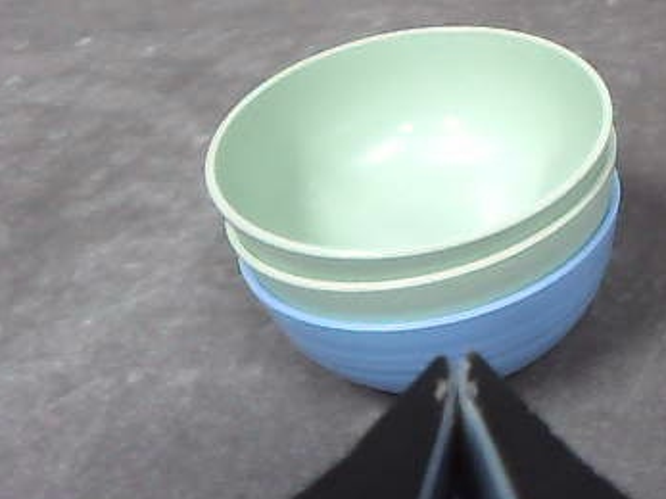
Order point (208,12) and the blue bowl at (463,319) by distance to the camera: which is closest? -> The blue bowl at (463,319).
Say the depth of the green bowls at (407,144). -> 0.368 m.
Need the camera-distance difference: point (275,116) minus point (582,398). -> 0.047 m.
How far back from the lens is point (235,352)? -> 0.355 m.
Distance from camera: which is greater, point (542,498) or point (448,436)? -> Point (448,436).
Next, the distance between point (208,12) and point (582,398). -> 0.528 m.
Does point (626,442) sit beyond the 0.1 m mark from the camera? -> Yes.
